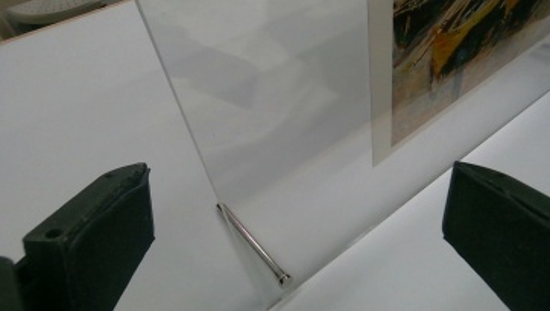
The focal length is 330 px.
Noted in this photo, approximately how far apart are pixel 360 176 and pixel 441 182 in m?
0.050

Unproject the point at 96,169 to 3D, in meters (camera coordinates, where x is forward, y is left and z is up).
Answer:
(0.234, 0.131, -0.010)

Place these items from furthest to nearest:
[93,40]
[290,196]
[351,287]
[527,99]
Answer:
1. [93,40]
2. [527,99]
3. [290,196]
4. [351,287]

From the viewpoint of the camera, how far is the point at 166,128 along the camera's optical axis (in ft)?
0.847

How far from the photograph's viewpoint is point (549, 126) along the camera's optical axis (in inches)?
9.46

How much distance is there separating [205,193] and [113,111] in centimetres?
12.7

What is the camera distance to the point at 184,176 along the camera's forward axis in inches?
8.91

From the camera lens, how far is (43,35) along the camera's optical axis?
367 millimetres

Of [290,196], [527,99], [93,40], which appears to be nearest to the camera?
[290,196]

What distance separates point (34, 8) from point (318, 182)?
1861 millimetres

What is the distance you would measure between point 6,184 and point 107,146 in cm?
7.3

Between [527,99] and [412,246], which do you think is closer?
[412,246]

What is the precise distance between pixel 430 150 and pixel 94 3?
5.933ft

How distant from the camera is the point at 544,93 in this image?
0.267 meters

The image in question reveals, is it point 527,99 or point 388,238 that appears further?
point 527,99

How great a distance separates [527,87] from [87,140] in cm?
35.4

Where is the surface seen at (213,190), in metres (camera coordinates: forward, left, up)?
(0.217, 0.041, -0.023)

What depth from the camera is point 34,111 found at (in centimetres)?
27.9

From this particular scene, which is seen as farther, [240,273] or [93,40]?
[93,40]

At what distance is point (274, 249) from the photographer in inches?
7.43

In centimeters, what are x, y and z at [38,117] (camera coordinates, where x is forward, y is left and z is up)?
(27.4, 20.5, 3.3)

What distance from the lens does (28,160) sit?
0.242m

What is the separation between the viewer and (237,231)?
0.197m
